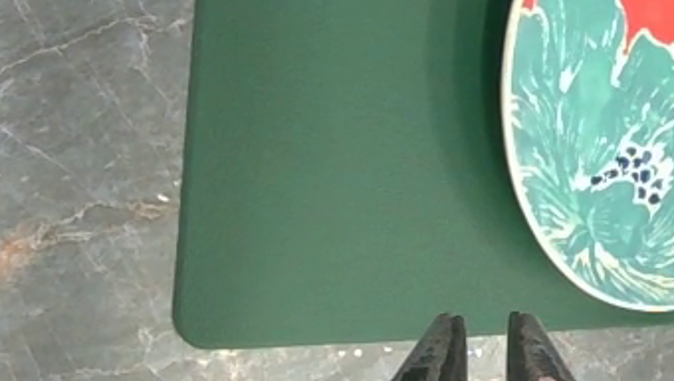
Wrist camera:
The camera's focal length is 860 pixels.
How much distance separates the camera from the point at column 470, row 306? approx. 37.6cm
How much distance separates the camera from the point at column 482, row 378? approx. 38.6cm
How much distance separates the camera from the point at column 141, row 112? approx. 31.1cm
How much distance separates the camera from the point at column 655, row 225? approx. 39.8cm
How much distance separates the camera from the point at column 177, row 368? approx. 32.8cm
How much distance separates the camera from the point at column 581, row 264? approx. 36.7cm
